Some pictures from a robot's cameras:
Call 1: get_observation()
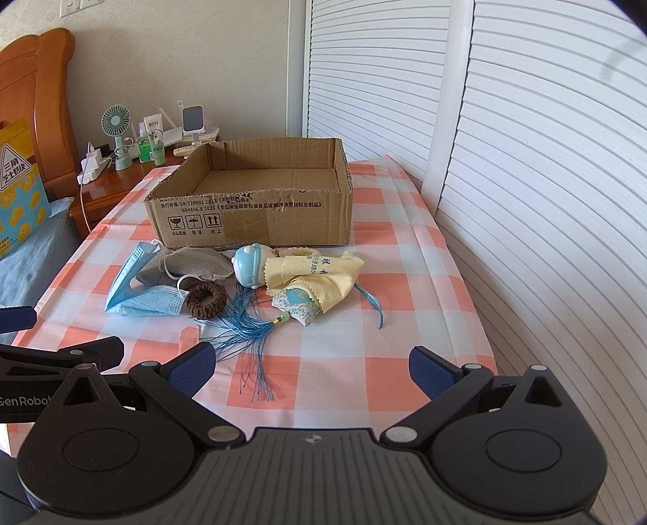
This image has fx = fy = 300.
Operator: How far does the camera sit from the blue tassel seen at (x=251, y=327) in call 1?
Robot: about 27.8 cm
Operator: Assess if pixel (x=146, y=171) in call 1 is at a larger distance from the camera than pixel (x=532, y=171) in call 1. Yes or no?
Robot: yes
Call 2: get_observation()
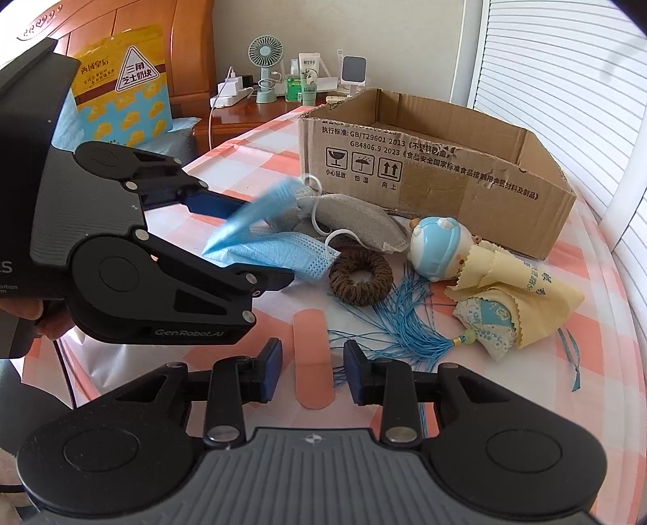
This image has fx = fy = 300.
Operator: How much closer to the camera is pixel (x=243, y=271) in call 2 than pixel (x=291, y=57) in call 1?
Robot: 74.4 cm
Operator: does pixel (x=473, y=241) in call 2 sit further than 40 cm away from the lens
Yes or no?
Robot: no
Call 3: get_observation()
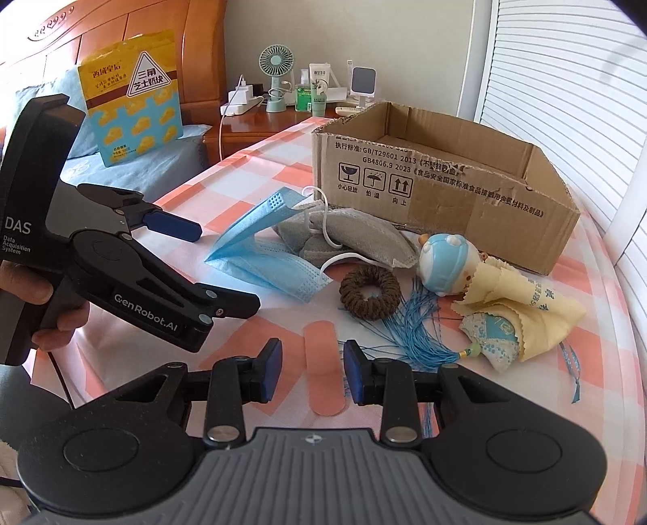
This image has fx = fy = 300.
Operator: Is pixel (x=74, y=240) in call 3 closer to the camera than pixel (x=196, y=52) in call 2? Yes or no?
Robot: yes
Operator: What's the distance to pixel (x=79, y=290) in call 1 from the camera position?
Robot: about 31.1 cm
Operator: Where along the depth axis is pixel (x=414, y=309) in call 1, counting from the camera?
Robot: about 29.7 cm
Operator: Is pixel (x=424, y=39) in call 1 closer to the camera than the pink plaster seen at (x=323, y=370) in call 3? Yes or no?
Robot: no
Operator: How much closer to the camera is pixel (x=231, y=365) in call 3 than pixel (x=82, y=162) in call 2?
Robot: 2.7 cm
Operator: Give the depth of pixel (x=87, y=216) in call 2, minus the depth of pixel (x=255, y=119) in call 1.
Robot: -93.9 cm
